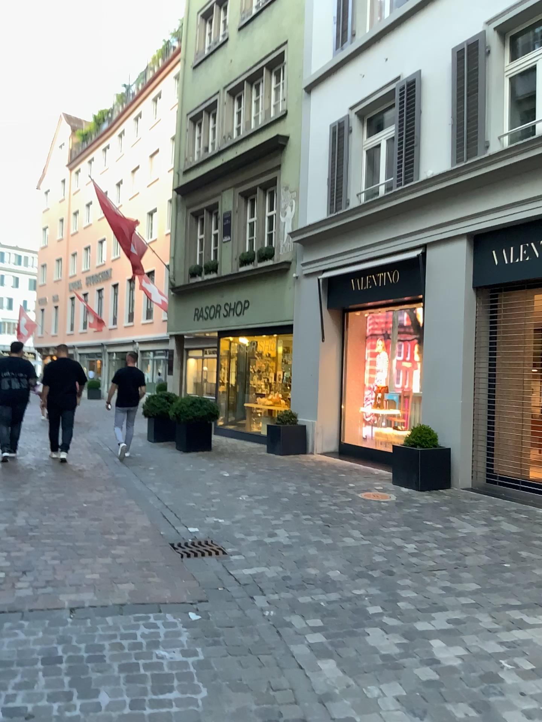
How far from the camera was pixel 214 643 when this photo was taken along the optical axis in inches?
116

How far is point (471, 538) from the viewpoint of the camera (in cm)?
490

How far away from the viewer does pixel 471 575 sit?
4078 mm

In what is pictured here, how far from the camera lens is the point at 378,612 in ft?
11.2

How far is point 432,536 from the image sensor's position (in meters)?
4.94

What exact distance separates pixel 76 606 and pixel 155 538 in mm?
1435

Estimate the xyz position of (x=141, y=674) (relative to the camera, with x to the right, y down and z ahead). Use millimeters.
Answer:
(-556, 1388, 2592)

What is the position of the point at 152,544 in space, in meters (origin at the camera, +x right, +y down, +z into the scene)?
(-0.89, 1.45, 4.55)

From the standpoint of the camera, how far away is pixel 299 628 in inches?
125

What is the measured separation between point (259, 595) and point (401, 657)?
102 centimetres

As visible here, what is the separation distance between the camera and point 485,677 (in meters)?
2.72

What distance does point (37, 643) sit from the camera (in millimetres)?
2809

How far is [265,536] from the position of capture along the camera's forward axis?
4.88m

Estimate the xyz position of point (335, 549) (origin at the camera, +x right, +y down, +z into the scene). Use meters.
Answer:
(0.50, 1.49, 4.55)
